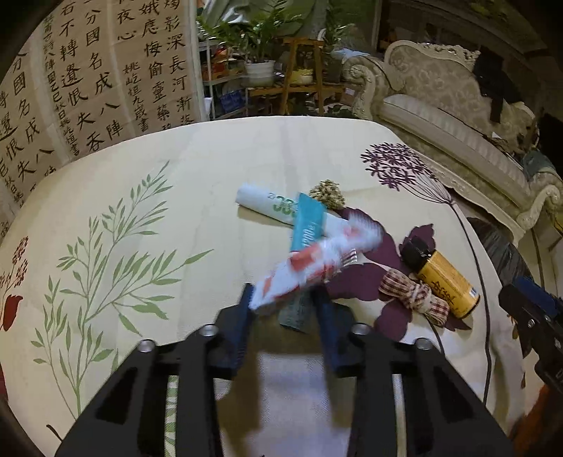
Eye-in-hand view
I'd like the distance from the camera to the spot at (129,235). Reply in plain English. The spot at (129,235) has a depth from the camera of 15 centimeters.
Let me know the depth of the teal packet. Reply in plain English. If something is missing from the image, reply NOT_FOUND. Measured from the camera, the teal packet is 15 centimeters away.
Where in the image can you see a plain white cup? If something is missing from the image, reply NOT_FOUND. NOT_FOUND
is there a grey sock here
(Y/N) N.
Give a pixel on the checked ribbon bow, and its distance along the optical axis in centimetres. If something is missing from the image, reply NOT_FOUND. (415,299), 11 centimeters
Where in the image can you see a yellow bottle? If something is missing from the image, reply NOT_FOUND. (445,278)
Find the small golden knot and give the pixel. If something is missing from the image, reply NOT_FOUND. (327,193)
